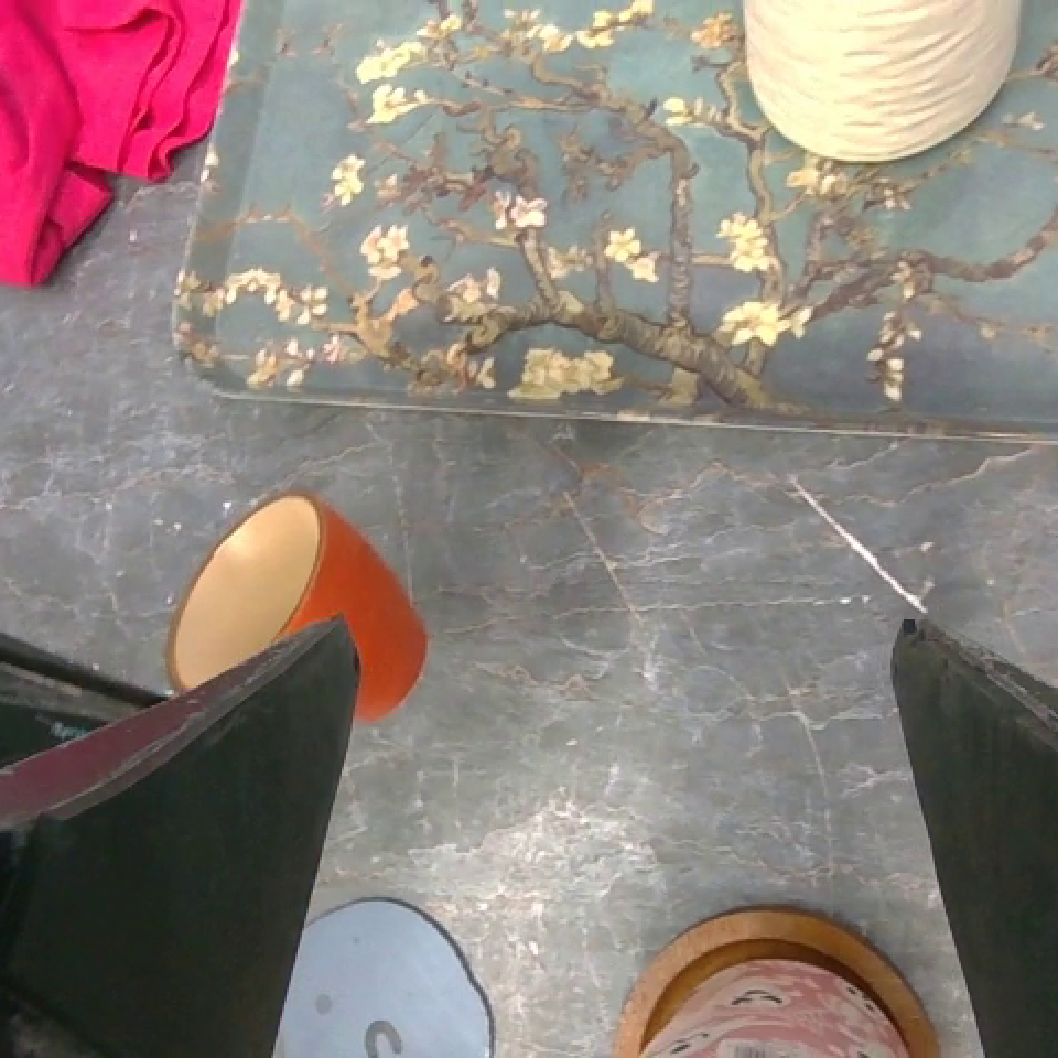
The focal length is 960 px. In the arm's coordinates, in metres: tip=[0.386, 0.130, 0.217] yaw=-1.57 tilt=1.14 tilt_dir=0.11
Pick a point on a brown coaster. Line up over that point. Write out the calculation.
Brown coaster: at (750, 935)
Where the gripper would land: (762, 713)
Gap right in the picture: about -0.005 m
Gap up in the picture: about -0.074 m
Picture right, in the arm's axes = (cos(yaw), sin(yaw)) = (cos(-1.57), sin(-1.57)) = (0.001, -1.000)
Picture up, in the arm's axes = (-sin(yaw), cos(yaw)) = (1.000, 0.001)
Move = gap right * picture right + gap up * picture up = -0.005 * (0.001, -1.000) + (-0.074) * (1.000, 0.001) = (-0.074, 0.005) m
Target = tip + move = (0.386, 0.130) + (-0.074, 0.005) = (0.312, 0.135) m
Length of the move = sqrt((-0.074)^2 + 0.005^2) = 0.074 m
Already lined up (within 0.02 m)? 0.074 >= 0.02, so no
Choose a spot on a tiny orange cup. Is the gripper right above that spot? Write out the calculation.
Tiny orange cup: at (296, 571)
Where the gripper would land: (762, 713)
Gap right in the picture: about -0.117 m
Gap up in the picture: about 0.033 m
Picture right, in the arm's axes = (cos(yaw), sin(yaw)) = (cos(-1.57), sin(-1.57)) = (0.001, -1.000)
Picture up, in the arm's axes = (-sin(yaw), cos(yaw)) = (1.000, 0.001)
Move = gap right * picture right + gap up * picture up = -0.117 * (0.001, -1.000) + 0.033 * (1.000, 0.001) = (0.033, 0.117) m
Target = tip + move = (0.386, 0.130) + (0.033, 0.117) = (0.419, 0.247) m
Length of the move = sqrt(0.033^2 + 0.117^2) = 0.122 m
Lined up (within 0.02 m)? 0.122 >= 0.02, so no
